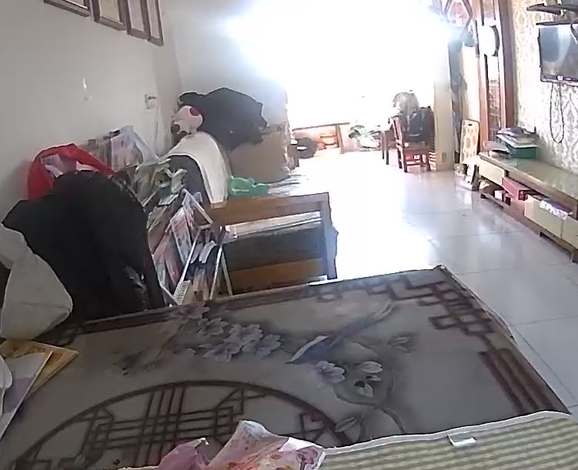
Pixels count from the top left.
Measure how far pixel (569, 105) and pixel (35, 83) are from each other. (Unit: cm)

~326.8 cm

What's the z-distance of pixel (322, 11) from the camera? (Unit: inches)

190.9 in or so.

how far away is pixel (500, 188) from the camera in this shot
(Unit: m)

Roughly 3.507 m.

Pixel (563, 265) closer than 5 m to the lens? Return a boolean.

True

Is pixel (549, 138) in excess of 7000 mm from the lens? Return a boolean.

False

